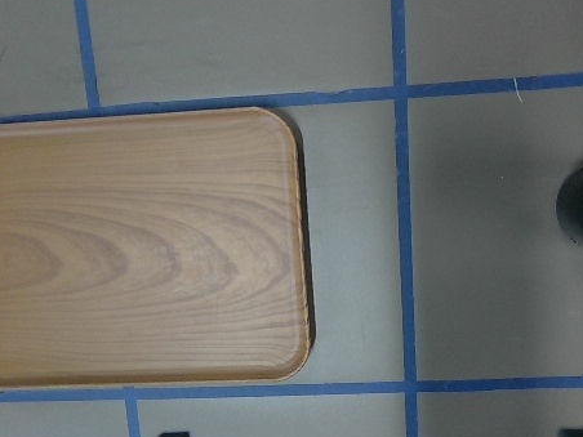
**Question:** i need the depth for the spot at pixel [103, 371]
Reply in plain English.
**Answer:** The spot at pixel [103, 371] has a depth from the camera of 526 millimetres.

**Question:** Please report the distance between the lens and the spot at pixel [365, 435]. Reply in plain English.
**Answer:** The depth of the spot at pixel [365, 435] is 505 millimetres.

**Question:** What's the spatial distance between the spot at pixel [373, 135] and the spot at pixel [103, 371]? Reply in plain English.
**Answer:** Measured point to point, the spot at pixel [373, 135] and the spot at pixel [103, 371] are 307 millimetres apart.

